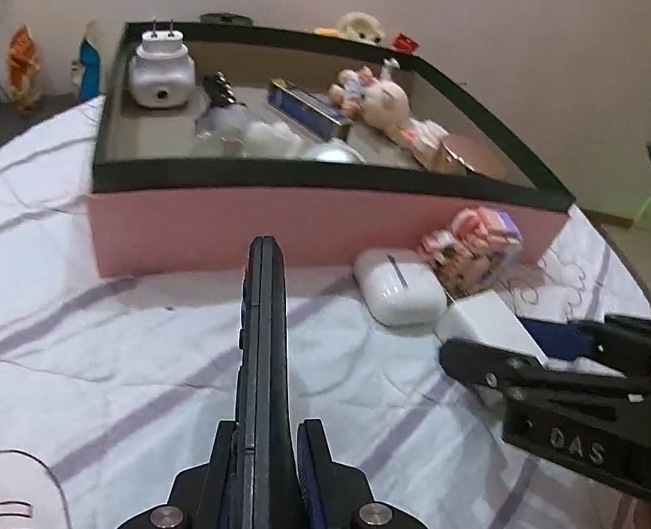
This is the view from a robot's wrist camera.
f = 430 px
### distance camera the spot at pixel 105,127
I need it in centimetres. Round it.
17 centimetres.

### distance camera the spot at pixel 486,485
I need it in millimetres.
154 millimetres.

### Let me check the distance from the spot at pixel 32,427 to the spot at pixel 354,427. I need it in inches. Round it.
5 inches.

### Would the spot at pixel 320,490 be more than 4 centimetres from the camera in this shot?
Yes.

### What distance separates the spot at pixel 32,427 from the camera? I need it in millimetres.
116 millimetres.

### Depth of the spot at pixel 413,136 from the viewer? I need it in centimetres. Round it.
32 centimetres.

